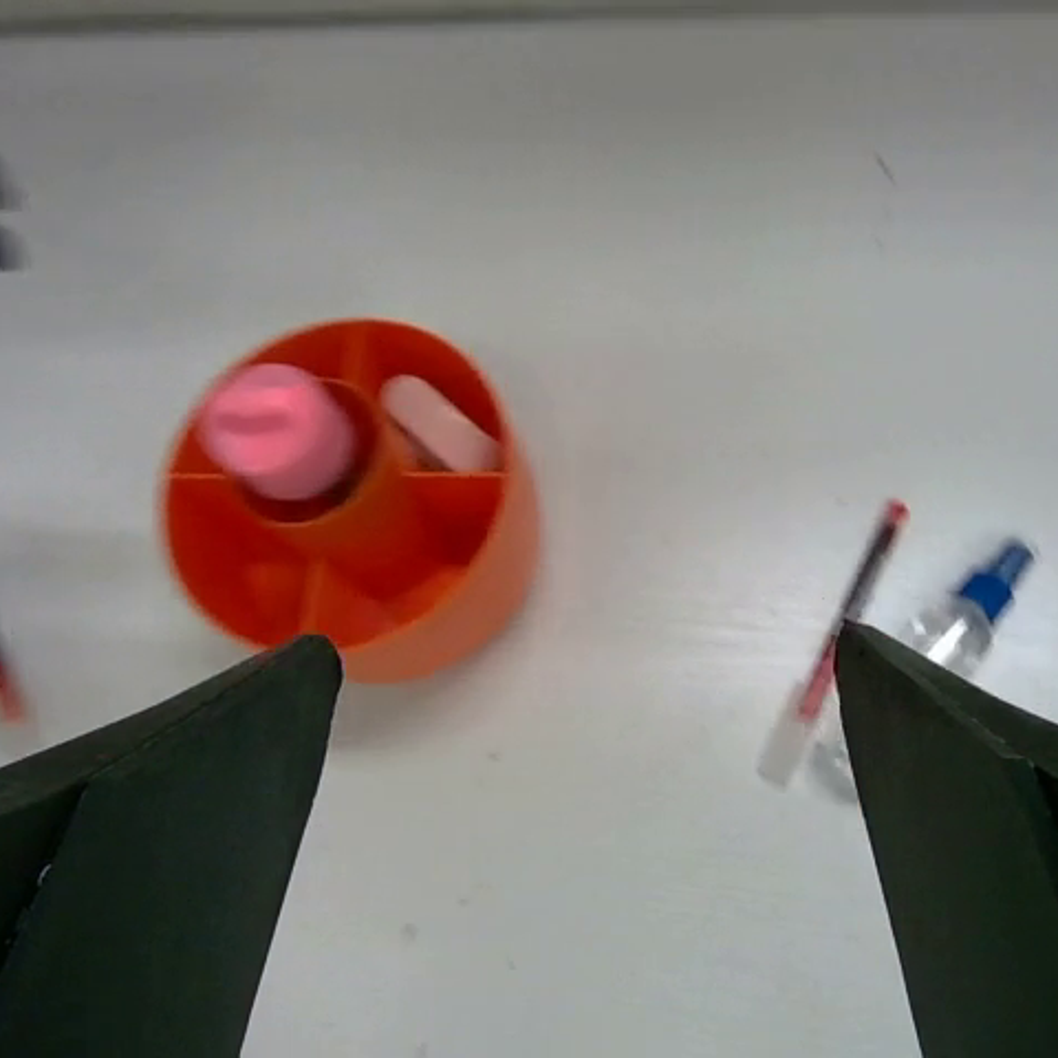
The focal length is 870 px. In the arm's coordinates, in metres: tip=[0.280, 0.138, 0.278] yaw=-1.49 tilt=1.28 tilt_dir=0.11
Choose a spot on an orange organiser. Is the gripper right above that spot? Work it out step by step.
Orange organiser: at (413, 563)
Where the gripper would land: (675, 806)
Offset right in the image ≈ -0.105 m
Offset up in the image ≈ 0.096 m
Image right, in the arm's axes = (cos(yaw), sin(yaw)) = (cos(-1.49), sin(-1.49)) = (0.081, -0.997)
Image up, in the arm's axes = (-sin(yaw), cos(yaw)) = (0.997, 0.081)
Move = offset right · image right + offset up · image up = -0.105 · (0.081, -0.997) + 0.096 · (0.997, 0.081) = (0.087, 0.112) m
Goal = tip + move = (0.280, 0.138) + (0.087, 0.112) = (0.367, 0.250) m
Distance to move = √(0.087² + 0.112²) = 0.142 m
Lined up (within 0.02 m)? 0.142 ≥ 0.02, so no
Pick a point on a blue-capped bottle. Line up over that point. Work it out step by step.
Blue-capped bottle: at (951, 633)
Where the gripper would land: (675, 806)
Offset right in the image ≈ 0.128 m
Offset up in the image ≈ 0.072 m
Image right, in the arm's axes = (cos(yaw), sin(yaw)) = (cos(-1.49), sin(-1.49)) = (0.081, -0.997)
Image up, in the arm's axes = (-sin(yaw), cos(yaw)) = (0.997, 0.081)
Move = offset right · image right + offset up · image up = 0.128 · (0.081, -0.997) + 0.072 · (0.997, 0.081) = (0.082, -0.122) m
Goal = tip + move = (0.280, 0.138) + (0.082, -0.122) = (0.362, 0.016) m
Distance to move = √(0.082² + (-0.122)²) = 0.147 m
Lined up already (within 0.02 m)? 0.147 ≥ 0.02, so no
